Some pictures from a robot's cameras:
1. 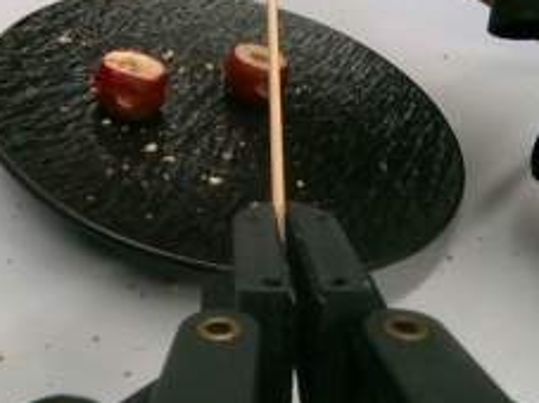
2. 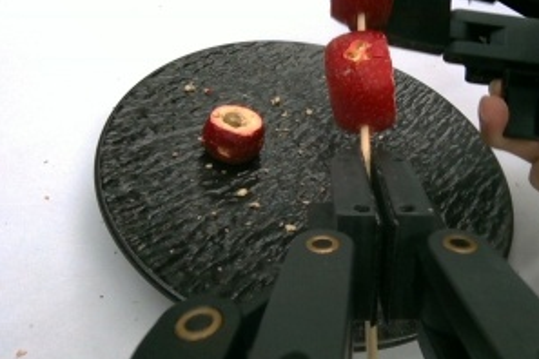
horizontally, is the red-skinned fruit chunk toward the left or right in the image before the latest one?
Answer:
left
